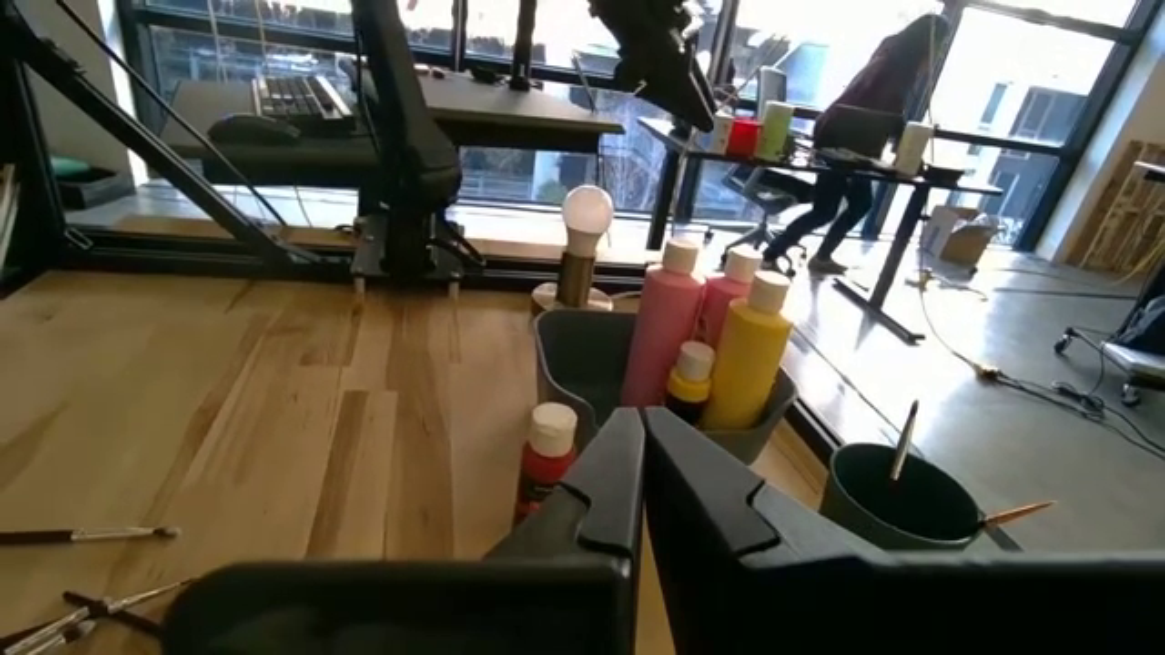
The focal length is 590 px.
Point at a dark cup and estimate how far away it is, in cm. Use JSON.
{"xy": [916, 512], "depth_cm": 35.7}
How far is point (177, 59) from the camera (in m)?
2.879
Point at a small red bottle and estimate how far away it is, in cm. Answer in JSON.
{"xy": [548, 452], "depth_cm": 35.2}
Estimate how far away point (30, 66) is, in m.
0.534
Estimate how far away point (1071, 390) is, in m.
2.684
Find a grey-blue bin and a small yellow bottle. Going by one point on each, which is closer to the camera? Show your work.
Grey-blue bin: at (579, 337), depth ≈ 54.3 cm
Small yellow bottle: at (758, 330), depth ≈ 43.3 cm
Comparison: 43.3 < 54.3
Answer: small yellow bottle
